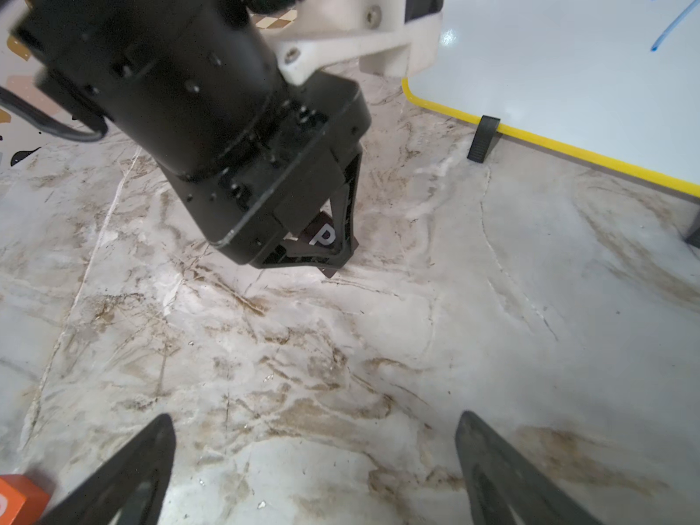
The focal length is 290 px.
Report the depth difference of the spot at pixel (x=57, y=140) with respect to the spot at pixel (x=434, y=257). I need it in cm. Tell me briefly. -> By about 15.0 cm.
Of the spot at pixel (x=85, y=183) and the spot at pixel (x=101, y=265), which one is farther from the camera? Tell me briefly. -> The spot at pixel (x=85, y=183) is the farther one.
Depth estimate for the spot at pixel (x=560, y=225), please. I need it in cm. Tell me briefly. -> About 21.7 cm.
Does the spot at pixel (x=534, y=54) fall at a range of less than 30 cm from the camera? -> Yes
